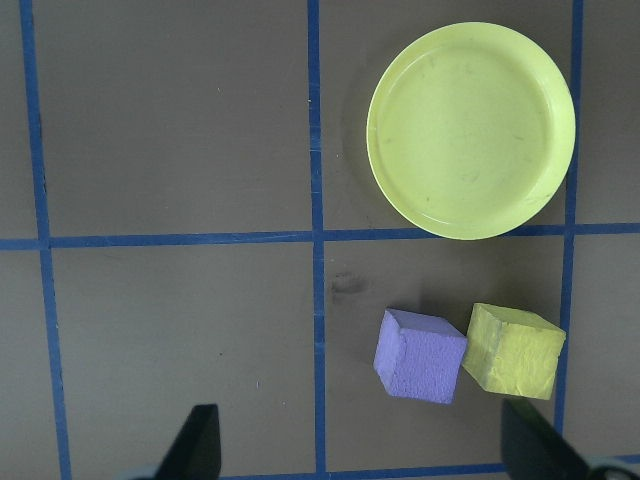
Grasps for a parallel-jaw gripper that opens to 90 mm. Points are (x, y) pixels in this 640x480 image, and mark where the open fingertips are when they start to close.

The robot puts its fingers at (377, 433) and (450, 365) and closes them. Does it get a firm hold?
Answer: No

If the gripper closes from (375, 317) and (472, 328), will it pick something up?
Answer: Yes

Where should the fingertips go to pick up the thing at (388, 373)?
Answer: [[370, 346], [465, 355]]

